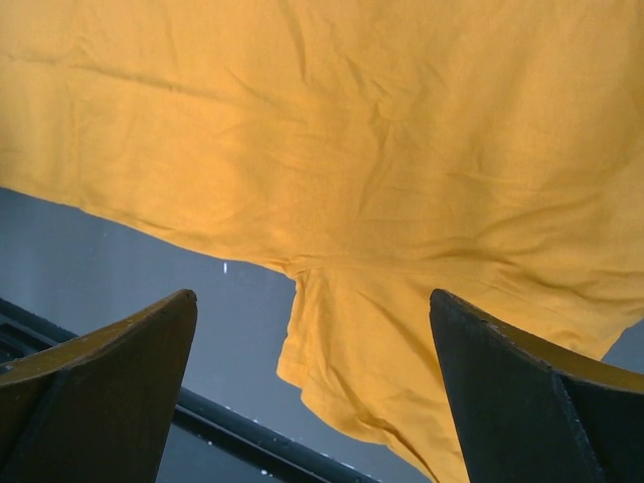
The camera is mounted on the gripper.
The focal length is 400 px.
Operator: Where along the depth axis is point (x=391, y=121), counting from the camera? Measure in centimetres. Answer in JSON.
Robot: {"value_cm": 22.6}
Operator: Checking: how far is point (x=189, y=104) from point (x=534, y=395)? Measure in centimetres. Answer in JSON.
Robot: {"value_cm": 26.8}
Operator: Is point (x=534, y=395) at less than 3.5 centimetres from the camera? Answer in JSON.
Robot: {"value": false}
